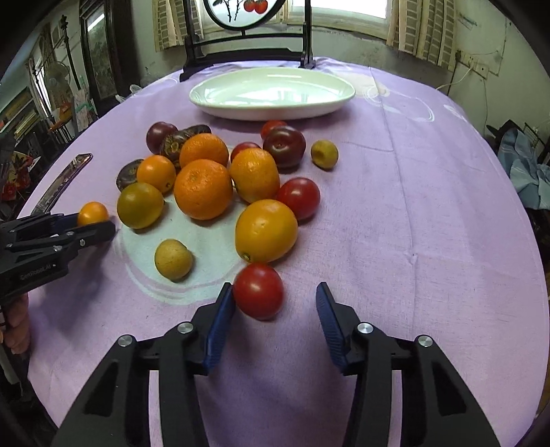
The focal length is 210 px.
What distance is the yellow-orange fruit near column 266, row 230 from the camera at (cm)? The camera is 11.5cm from the yellow-orange fruit near column 266, row 230.
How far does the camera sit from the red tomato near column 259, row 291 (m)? The camera is 0.103m from the red tomato near column 259, row 291.
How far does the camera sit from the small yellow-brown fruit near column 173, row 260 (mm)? The camera is 118mm from the small yellow-brown fruit near column 173, row 260.
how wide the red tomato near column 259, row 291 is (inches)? I'd estimate 1.1in.
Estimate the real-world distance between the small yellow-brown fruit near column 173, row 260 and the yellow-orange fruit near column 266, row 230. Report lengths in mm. Roughly 61mm.
